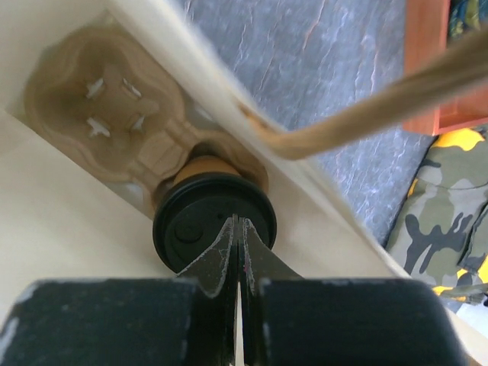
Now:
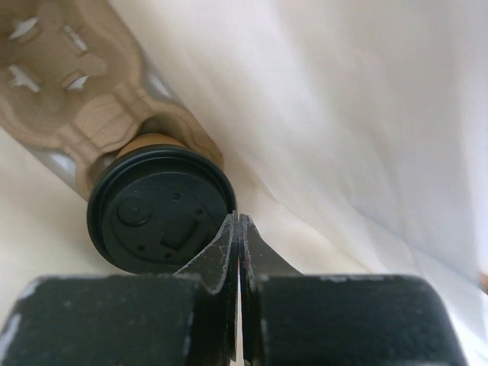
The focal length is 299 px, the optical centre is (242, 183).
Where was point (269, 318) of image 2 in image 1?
on the gripper
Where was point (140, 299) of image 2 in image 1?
on the gripper
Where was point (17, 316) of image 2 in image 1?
on the gripper
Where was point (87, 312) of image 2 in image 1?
on the gripper
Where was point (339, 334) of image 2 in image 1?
on the gripper
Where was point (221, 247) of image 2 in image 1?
on the gripper
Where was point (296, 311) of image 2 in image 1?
on the gripper
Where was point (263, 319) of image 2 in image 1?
on the gripper
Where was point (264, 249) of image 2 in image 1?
on the gripper
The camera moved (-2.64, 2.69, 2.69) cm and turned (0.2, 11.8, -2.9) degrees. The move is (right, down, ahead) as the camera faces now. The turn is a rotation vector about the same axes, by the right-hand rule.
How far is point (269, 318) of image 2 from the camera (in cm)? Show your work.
In image 1: it moves with the camera, so can't triangulate
Depth by eye ≈ 3.2 cm
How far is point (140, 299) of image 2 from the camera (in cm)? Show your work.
In image 1: it moves with the camera, so can't triangulate
Depth by eye ≈ 3.3 cm
